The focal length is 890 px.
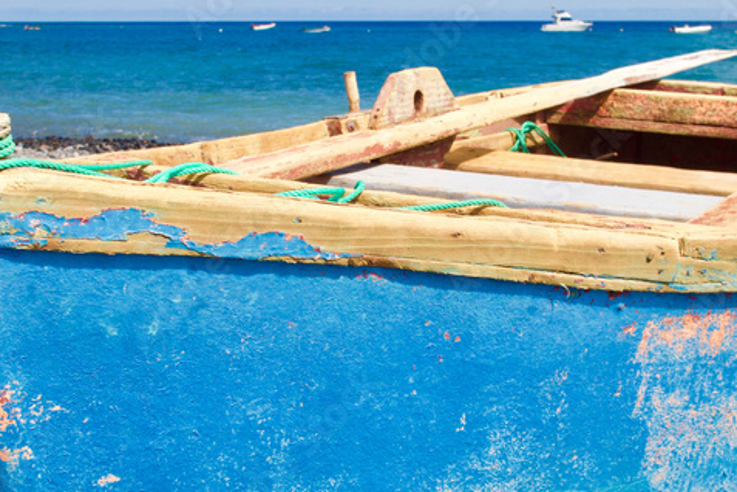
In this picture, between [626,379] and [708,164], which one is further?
[708,164]

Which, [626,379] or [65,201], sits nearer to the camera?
[65,201]

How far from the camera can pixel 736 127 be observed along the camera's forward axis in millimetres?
4442

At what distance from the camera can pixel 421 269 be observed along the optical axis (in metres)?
1.82

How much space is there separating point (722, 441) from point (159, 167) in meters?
1.60

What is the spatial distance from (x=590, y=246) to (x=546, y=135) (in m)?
2.83

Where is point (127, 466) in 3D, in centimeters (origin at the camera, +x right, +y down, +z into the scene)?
(-50, 46, 185)

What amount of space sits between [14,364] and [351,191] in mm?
786

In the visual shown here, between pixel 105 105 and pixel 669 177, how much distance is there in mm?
22409

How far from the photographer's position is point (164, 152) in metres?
2.71

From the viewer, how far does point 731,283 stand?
2.06m

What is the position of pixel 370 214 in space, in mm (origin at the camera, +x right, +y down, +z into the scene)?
(3, -62, 1773)

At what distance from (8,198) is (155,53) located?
57406 millimetres

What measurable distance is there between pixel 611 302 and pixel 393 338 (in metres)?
0.50

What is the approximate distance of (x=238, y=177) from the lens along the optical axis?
2.02 m

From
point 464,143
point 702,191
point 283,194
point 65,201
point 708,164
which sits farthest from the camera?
point 708,164

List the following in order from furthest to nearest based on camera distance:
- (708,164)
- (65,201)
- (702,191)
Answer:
1. (708,164)
2. (702,191)
3. (65,201)

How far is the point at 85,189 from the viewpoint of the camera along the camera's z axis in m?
1.67

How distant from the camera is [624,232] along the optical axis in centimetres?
196

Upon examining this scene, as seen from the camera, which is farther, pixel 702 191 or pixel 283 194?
pixel 702 191

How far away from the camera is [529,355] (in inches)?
76.7

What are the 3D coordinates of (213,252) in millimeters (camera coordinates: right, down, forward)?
(-300, 14, 1734)

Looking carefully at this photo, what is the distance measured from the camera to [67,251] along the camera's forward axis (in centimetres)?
170
